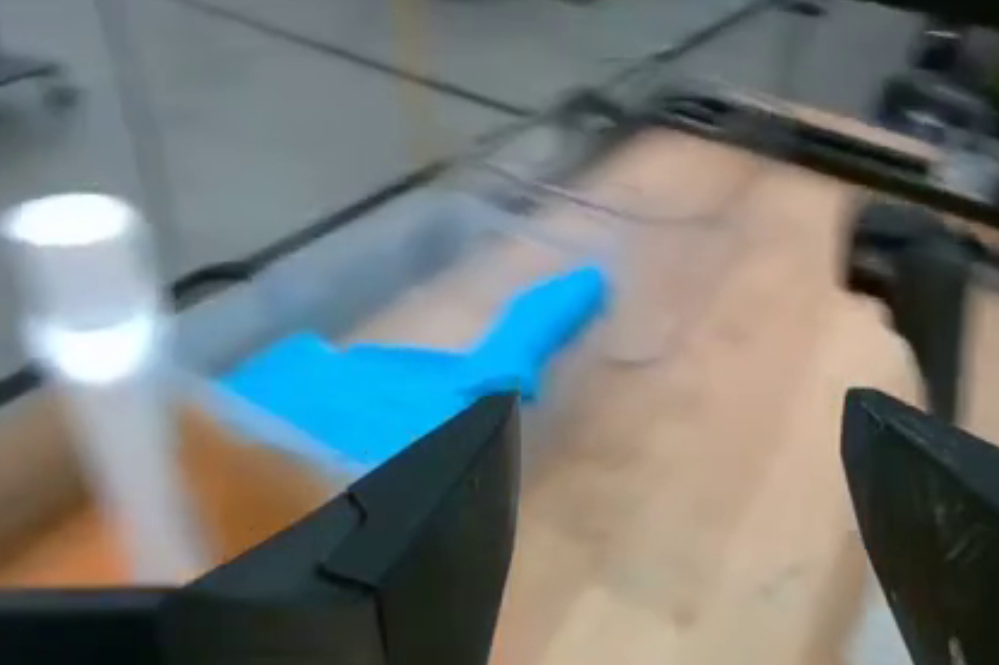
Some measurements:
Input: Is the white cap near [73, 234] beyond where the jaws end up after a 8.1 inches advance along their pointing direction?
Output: No.
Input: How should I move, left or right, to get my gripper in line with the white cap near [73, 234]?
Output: Left.
